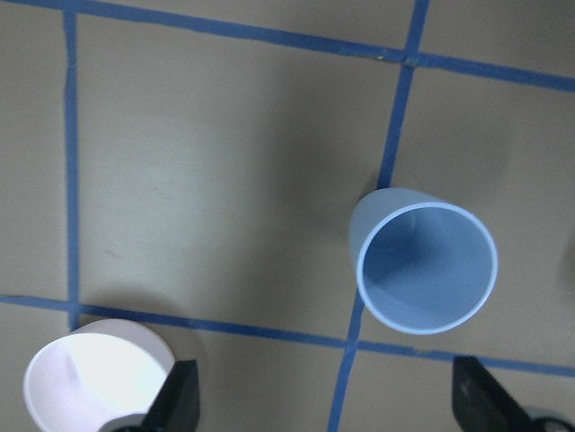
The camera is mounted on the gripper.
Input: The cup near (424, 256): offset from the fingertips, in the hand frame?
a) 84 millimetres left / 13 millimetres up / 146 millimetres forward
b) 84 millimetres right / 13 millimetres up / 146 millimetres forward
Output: b) 84 millimetres right / 13 millimetres up / 146 millimetres forward
